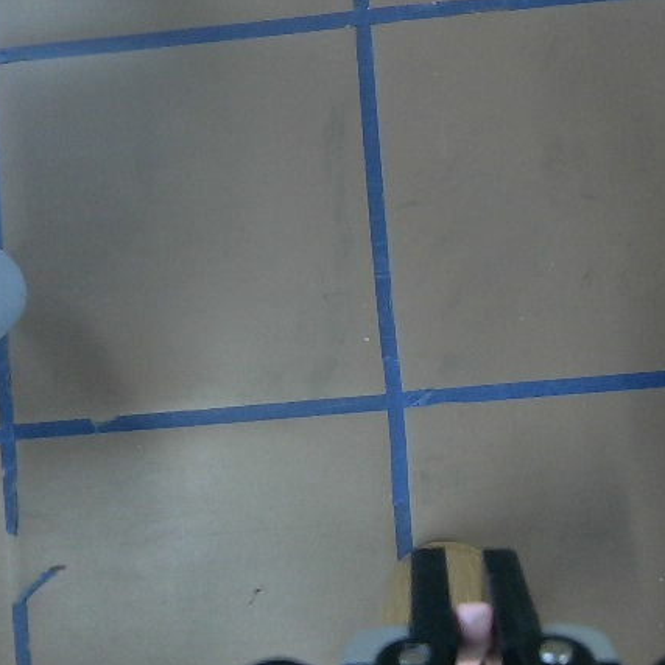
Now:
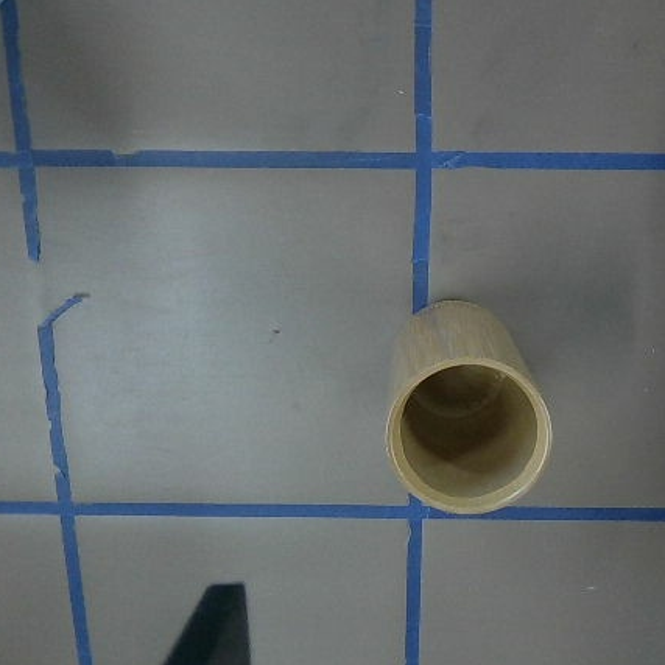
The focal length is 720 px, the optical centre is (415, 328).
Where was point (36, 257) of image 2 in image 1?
[14, 531]
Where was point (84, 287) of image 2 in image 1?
[60, 558]
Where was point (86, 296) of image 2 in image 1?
[62, 568]
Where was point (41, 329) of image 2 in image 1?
[15, 607]
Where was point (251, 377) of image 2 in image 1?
[232, 644]
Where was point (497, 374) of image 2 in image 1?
hidden
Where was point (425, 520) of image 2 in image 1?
out of view
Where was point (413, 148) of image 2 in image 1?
[383, 390]
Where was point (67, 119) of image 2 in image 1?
[49, 392]
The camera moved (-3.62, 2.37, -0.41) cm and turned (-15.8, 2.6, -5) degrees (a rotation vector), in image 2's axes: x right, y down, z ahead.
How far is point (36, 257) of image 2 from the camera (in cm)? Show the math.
In image 1: (14, 531)
Lens distortion: small
Without the rotation = (14, 531) rotated by (15.8, -2.6, 5) degrees = (-24, 294)
Shift in x = -24 - 36 = -60 px
Pixels from centre = -24 - 415 = -439 px
Depth = (focal length · move right - pixels from centre · move ahead) / shift = (720 · (-3.62) - (-439) · (-0.41)) / (-60) = (-2606.4 - 179.99) / (-60) = -2786.39 / (-60) = 46.4 cm
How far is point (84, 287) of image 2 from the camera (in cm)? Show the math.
In image 1: (60, 558)
Lens distortion: small
Without the rotation = (60, 558) rotated by (15.8, -2.6, 5) degrees = (24, 323)
Shift in x = 24 - 84 = -60 px
Pixels from centre = 24 - 415 = -391 px
Depth = (focal length · move right - pixels from centre · move ahead) / shift = (720 · (-3.62) - (-391) · (-0.41)) / (-60) = (-2606.4 - 160.31) / (-60) = -2766.71 / (-60) = 46.1 cm
